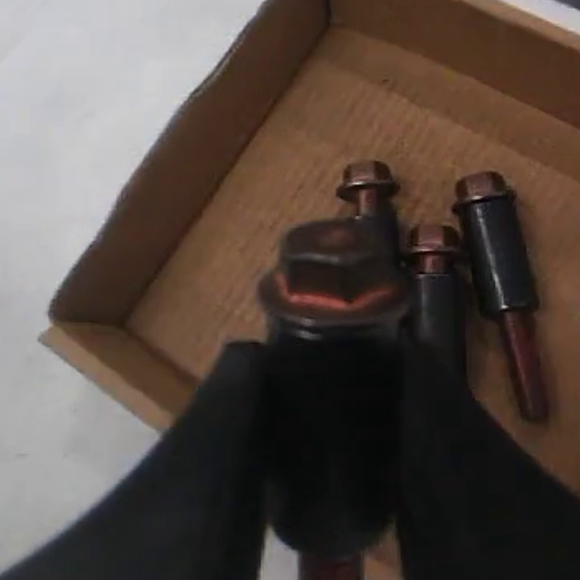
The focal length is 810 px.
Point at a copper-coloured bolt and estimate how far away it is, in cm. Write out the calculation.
Pixel: (486, 210)
Endpoints: (477, 173), (534, 421)
Apparent size = √((534 − 477)² + (421 − 173)²) = 254 px
Physical size ≈ 7.7 cm
Depth = focal length × physical size ÷ apparent size = 810 × 7.7 ÷ 254 = 24.6 cm
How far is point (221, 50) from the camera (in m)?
0.31
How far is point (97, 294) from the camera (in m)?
0.26
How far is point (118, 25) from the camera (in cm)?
31.7
